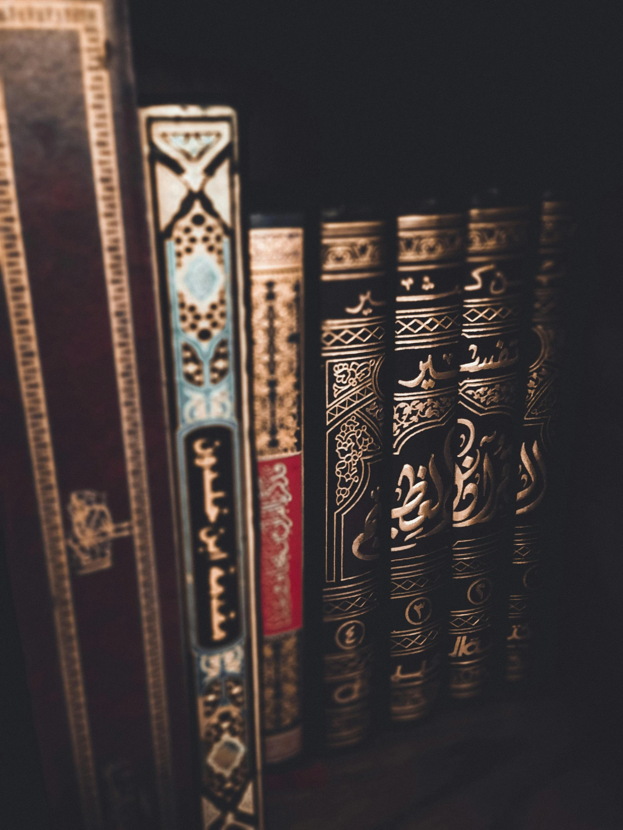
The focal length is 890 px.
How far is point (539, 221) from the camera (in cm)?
42.6
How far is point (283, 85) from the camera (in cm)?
43.5
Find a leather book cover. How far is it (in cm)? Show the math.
Position in the image: (277, 467)
Edge pixels: (277, 218), (282, 758)
Size in the image = √((282 − 277)² + (758 − 218)²) = 540 px
True size ≈ 24.5 cm
Depth = focal length × true size / size in the image = 890 × 24.5 / 540 = 40.4 cm
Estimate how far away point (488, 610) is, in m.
0.48
